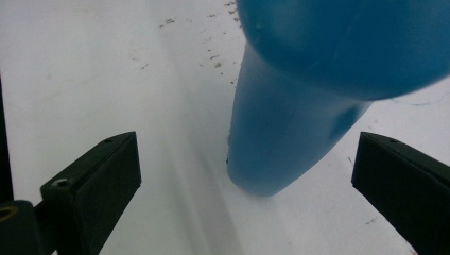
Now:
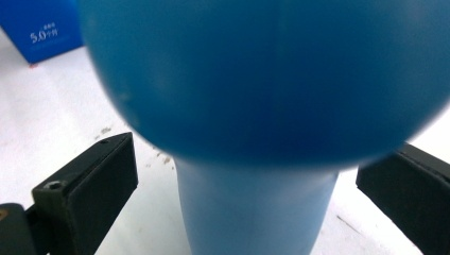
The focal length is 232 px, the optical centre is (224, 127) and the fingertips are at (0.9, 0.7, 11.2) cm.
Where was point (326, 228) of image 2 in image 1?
[334, 162]
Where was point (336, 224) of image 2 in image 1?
[345, 163]
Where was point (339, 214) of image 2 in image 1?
[350, 156]
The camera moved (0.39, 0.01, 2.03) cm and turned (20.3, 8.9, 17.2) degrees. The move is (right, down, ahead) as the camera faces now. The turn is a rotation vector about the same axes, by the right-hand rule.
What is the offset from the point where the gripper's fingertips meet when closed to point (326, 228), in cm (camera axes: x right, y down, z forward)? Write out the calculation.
Same point in image 1: (334, 162)
Lens distortion: small, but the parallax is too slight for a reliable depth
Estimated depth ≈ 14.9 cm
Right of the camera = (x − centre x) × depth / focal length = (326 − 224) × 14.9 / 232 = 6.6 cm
Down from the camera = (y − centre y) × depth / focal length = (228 − 127) × 14.9 / 232 = 6.5 cm
From the fingertips = (right, down, depth) − fingertips = (6.6, 6.5, 14.9) − (0.9, 0.7, 11.2) = (5.7, 5.8, 3.7) cm
Between the fingers? no
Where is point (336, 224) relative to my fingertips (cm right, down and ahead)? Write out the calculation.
Same point in image 1: (345, 163)
Lens distortion: small, but the parallax is too slight for a reliable depth
Estimated depth ≈ 15.0 cm
Right of the camera = (x − centre x) × depth / focal length = (336 − 224) × 15.0 / 232 = 7.2 cm
Down from the camera = (y − centre y) × depth / focal length = (224 − 127) × 15.0 / 232 = 6.3 cm
From the fingertips = (right, down, depth) − fingertips = (7.2, 6.3, 15.0) − (0.9, 0.7, 11.2) = (6.3, 5.6, 3.8) cm
Between the fingers? no
